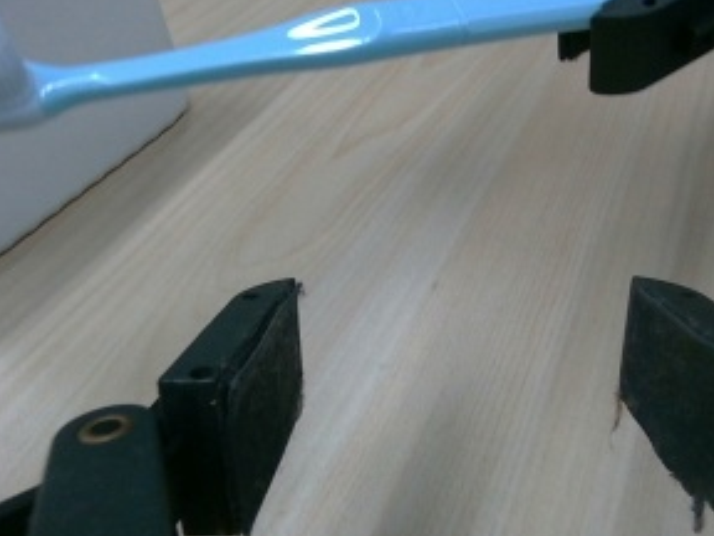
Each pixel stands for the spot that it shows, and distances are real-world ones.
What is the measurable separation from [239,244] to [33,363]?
0.078 meters

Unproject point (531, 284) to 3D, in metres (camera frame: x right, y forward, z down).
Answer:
(0.065, 0.195, 0.006)

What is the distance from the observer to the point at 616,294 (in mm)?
189

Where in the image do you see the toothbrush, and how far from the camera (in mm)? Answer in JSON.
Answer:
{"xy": [306, 38], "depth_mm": 99}

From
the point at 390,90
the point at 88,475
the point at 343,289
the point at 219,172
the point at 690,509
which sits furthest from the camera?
the point at 390,90

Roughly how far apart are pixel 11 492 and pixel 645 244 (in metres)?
0.229

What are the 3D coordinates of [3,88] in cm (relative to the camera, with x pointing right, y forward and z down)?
(-5.2, 8.6, -2.6)

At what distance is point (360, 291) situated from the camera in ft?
0.652

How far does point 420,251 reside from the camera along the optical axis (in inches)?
8.21

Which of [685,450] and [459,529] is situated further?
[459,529]

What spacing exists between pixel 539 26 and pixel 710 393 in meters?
0.083

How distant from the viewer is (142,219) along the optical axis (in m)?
0.229

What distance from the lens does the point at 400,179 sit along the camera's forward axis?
0.235 m

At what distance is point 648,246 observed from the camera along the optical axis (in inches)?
7.95

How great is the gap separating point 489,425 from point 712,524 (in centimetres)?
6.8

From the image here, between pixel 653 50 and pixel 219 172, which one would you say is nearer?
pixel 653 50

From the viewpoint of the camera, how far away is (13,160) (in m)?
0.207

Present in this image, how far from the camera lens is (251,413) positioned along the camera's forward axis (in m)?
0.076
